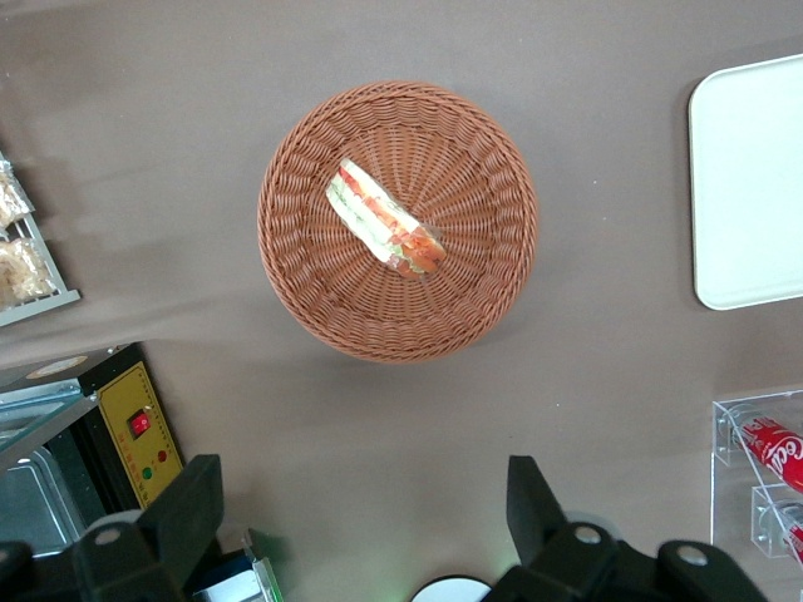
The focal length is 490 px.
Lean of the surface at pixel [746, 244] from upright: 89°
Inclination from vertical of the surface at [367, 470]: 90°
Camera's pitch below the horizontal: 76°
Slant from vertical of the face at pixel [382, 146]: 89°
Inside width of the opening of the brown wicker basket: 27.5 cm
